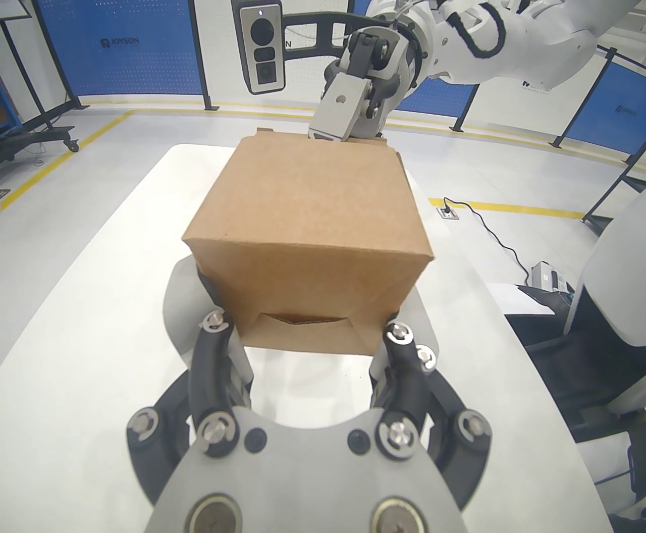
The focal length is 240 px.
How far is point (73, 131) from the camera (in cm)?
209.1
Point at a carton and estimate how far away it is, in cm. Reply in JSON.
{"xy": [307, 202], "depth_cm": 8.9}
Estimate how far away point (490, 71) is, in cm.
25.6
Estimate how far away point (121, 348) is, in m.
0.243
